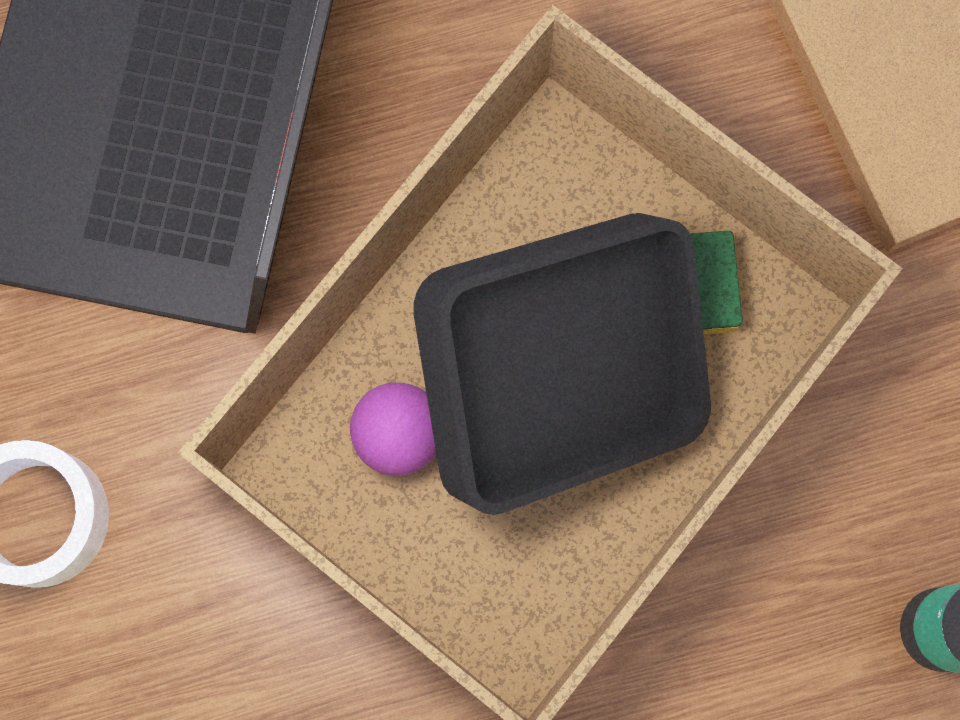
Find the real distance, not the image one, between the ball at 393,429 and the spot at 244,219.
[A] 0.3 feet
[B] 0.7 feet
[C] 0.5 feet
[B]

Distance of the tray at 563,360 from the lens?
[A] 3.9 feet
[B] 1.5 feet
[C] 2.4 feet
[A]

Estimate how far from the lens the ball at 393,429 is.
[A] 9.6 feet
[B] 6.1 feet
[C] 3.8 feet
[D] 2.4 feet
[C]

So is the spot at 230,122 further from the camera than 2.3 feet, would you say?
[A] No
[B] Yes
[B]

Range to the spot at 105,243?
[A] 1.1 feet
[B] 1.7 feet
[C] 2.7 feet
[D] 4.1 feet
[D]

Report the depth value at the spot at 234,142.
[A] 10.3 feet
[B] 6.5 feet
[C] 4.2 feet
[D] 2.6 feet
[C]

